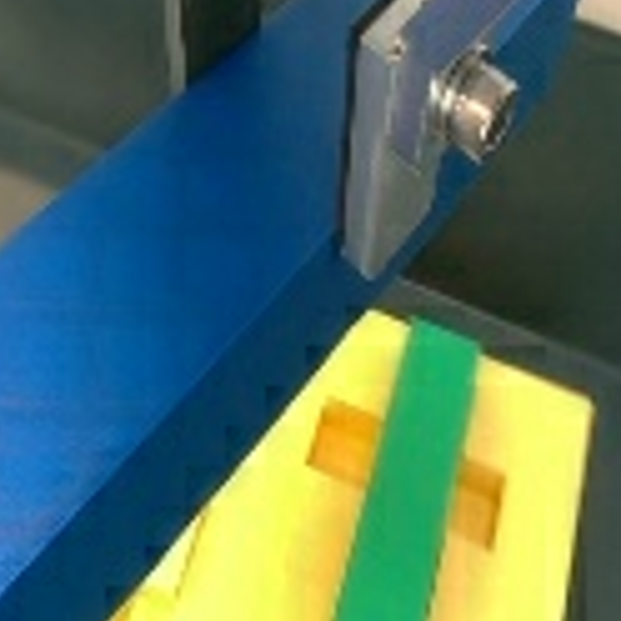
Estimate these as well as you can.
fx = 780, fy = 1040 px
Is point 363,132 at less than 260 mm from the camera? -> Yes.
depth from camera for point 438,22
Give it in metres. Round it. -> Approx. 0.12 m.
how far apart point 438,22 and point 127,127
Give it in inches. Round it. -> Approx. 17 in.
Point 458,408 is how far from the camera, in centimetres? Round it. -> Approx. 38 cm.
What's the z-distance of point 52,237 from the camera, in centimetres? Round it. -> Approx. 14 cm.
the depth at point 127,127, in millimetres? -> Approx. 523 mm.
